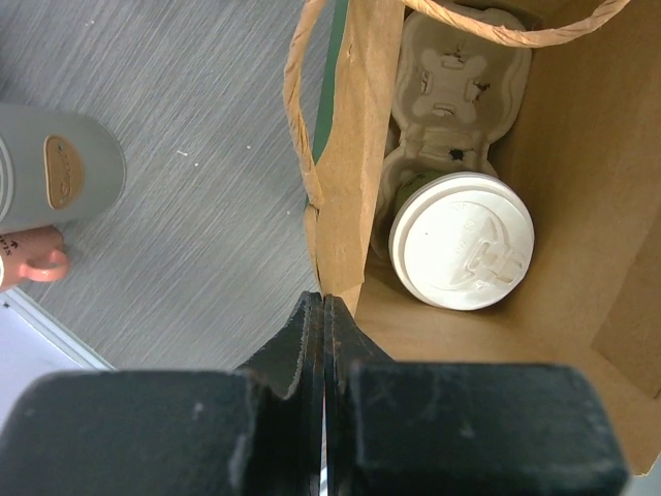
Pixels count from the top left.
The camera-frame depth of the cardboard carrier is 226 mm.
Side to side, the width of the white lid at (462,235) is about 89 mm.
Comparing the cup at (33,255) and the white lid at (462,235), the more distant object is the cup.
